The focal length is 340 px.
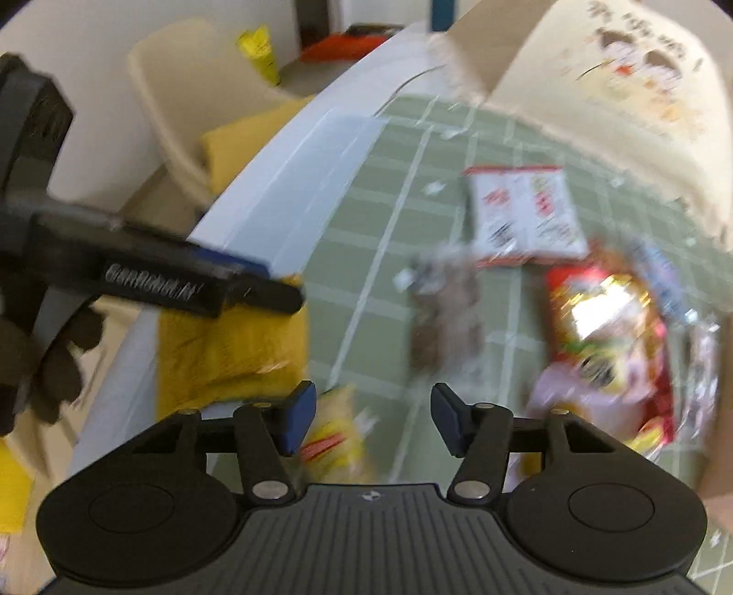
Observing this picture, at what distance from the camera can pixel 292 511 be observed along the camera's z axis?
0.164 ft

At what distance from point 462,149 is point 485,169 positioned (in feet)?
0.190

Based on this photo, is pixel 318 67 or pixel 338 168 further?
pixel 318 67

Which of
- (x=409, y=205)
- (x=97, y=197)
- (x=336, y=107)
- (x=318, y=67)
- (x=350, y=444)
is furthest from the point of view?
(x=318, y=67)

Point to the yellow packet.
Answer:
[234,343]

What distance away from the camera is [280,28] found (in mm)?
1926

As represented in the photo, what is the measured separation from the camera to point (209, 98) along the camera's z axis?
757 mm

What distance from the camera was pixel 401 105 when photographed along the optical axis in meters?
0.350

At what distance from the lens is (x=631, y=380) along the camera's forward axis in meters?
0.156

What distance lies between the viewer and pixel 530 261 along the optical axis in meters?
0.210

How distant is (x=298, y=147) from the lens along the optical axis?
304 mm

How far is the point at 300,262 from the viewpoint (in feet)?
0.751

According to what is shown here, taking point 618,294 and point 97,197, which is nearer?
point 618,294

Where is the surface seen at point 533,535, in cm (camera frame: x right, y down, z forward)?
(2.6, 3.6, 4.1)

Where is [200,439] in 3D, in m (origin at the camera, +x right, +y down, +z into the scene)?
(-0.043, 0.033, 0.074)

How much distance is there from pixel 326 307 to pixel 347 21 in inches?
151.36

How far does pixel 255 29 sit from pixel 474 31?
200.4 centimetres

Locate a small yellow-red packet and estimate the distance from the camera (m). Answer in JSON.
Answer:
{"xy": [335, 440], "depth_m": 0.160}

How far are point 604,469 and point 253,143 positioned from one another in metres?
0.962
